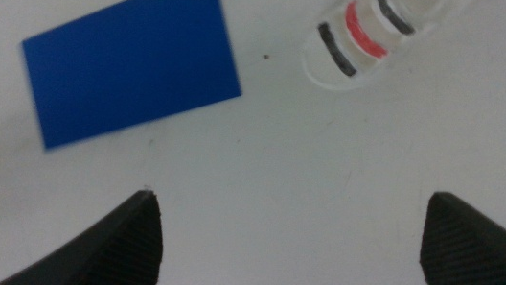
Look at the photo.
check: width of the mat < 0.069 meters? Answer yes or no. No
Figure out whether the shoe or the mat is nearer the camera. shoe
